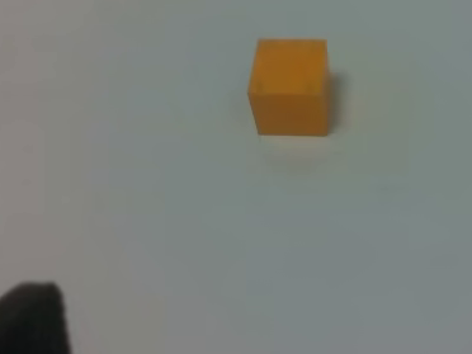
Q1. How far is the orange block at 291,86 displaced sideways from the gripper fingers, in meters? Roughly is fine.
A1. 0.02 meters left

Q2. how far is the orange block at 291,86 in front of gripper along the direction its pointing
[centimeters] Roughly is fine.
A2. 29 centimeters

